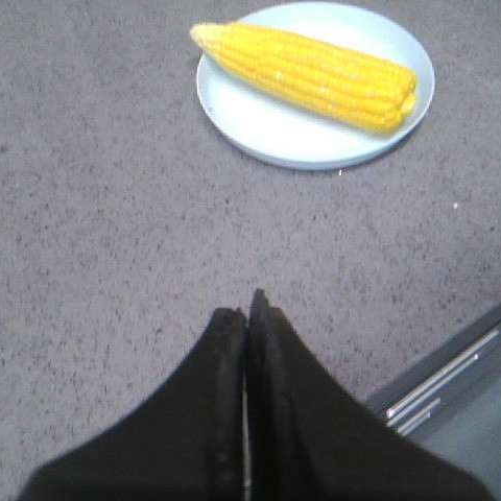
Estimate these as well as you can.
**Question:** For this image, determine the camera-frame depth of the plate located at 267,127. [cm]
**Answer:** Approximately 39.1 cm.

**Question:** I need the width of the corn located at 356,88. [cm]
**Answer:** Approximately 4.7 cm.

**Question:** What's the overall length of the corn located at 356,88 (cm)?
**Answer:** Approximately 18.0 cm.

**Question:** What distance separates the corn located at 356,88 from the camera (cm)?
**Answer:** Approximately 35.6 cm.

